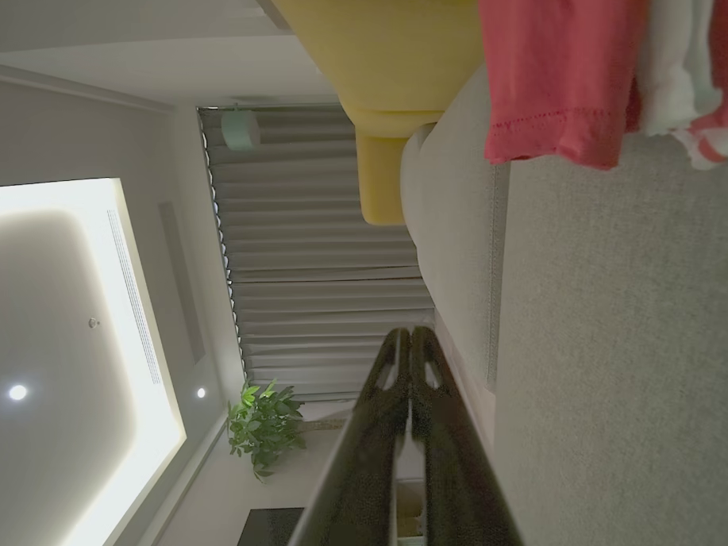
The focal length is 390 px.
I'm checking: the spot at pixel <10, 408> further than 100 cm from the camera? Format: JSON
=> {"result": true}
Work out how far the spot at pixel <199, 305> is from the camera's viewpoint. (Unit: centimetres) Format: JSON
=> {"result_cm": 406.0}
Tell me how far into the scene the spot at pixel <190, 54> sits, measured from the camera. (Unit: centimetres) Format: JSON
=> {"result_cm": 195.2}
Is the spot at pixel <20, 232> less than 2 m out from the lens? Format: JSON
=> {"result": false}
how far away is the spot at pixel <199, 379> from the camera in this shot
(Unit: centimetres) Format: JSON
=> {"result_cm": 396.6}
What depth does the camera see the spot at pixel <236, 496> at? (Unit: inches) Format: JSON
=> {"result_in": 123.0}
